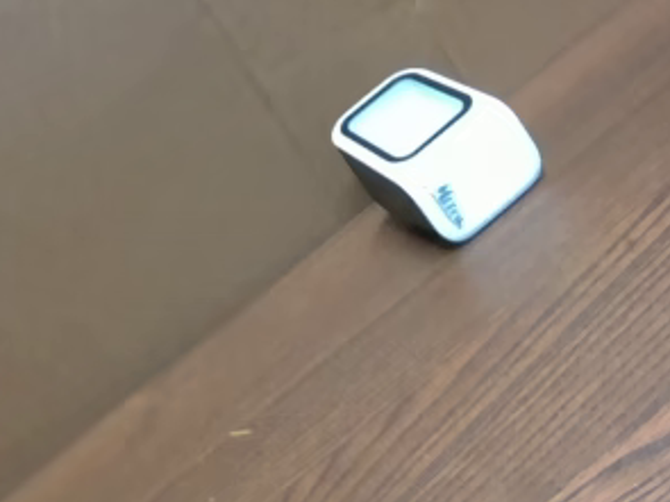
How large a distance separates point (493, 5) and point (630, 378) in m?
0.414

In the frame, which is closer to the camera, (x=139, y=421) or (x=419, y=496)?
(x=419, y=496)

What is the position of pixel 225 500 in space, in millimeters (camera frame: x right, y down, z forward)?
(-65, 148, 422)

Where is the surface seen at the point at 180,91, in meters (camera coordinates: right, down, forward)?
(-0.124, -0.126, 0.593)

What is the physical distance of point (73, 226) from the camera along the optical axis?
23.49 inches

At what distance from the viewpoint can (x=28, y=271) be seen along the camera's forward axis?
0.597 metres

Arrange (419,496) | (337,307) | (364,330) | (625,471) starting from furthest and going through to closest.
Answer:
(337,307), (364,330), (419,496), (625,471)

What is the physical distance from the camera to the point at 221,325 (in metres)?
0.634

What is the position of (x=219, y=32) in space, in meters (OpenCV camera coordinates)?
(-0.092, -0.170, 0.590)

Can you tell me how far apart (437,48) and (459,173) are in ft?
0.637

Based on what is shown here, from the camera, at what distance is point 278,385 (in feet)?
1.625

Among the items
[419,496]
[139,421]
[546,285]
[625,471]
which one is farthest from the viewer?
[139,421]

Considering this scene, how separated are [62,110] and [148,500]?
0.306 meters

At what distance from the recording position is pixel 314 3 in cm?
60.7

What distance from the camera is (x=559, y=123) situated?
57.0cm

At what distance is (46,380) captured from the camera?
2.056 ft

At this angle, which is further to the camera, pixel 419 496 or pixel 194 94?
pixel 194 94

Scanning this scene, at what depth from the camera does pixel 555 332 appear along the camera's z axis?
0.382m

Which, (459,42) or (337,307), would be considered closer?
(337,307)

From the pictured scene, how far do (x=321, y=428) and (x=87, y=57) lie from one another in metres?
0.339

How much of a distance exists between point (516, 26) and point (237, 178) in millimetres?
273

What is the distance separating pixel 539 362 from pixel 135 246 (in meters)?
0.370

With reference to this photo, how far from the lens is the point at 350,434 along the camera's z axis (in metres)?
0.407
